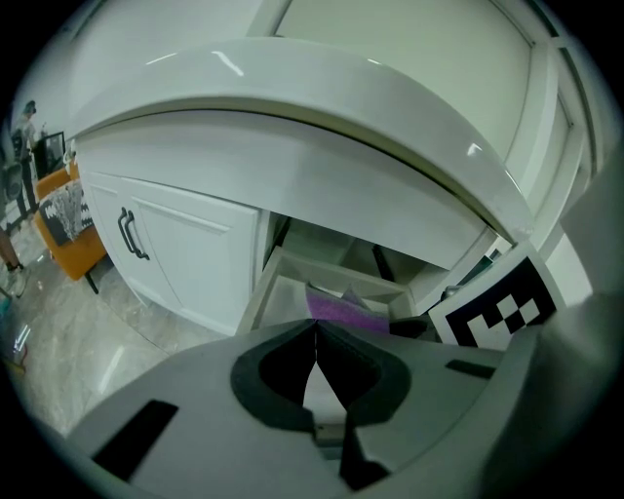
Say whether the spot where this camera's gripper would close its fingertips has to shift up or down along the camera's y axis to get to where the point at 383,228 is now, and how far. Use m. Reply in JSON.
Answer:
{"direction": "up", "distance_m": 0.074}

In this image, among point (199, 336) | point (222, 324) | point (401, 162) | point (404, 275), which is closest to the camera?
point (401, 162)

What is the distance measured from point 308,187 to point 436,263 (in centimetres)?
19.9

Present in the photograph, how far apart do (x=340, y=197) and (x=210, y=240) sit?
0.587 feet

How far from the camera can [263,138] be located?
0.107 meters

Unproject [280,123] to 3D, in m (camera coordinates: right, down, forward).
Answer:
(-0.027, -0.103, 0.099)

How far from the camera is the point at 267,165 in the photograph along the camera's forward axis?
12.1cm

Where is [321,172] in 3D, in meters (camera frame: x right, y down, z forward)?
(0.007, -0.067, 0.122)

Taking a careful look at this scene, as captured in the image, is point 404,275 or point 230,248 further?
point 404,275

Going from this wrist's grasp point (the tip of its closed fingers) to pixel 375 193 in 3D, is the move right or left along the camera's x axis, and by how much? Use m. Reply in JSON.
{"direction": "right", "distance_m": 0.051}

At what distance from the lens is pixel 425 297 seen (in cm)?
21.8

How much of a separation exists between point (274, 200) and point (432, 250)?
0.201 metres

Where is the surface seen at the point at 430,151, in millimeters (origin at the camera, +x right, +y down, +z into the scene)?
(78, -64, 72)

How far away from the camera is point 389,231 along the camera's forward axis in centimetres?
15.1

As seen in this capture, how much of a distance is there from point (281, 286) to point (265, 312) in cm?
5.1

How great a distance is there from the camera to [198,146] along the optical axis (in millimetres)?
109

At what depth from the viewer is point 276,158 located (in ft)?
0.384

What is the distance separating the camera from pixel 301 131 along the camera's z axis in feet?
0.334

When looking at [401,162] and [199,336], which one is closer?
[401,162]

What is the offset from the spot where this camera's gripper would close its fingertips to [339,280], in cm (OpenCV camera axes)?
(3.6, 0.1, 12.8)

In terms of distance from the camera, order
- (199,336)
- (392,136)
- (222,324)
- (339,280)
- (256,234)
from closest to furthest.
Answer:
(392,136) → (256,234) → (339,280) → (222,324) → (199,336)

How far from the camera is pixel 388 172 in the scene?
11.5cm

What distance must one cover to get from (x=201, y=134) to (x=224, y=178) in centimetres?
5.3

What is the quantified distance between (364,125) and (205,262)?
0.267m

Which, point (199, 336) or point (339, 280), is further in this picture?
point (199, 336)

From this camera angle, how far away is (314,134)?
103 mm

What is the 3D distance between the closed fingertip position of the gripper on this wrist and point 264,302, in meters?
0.103
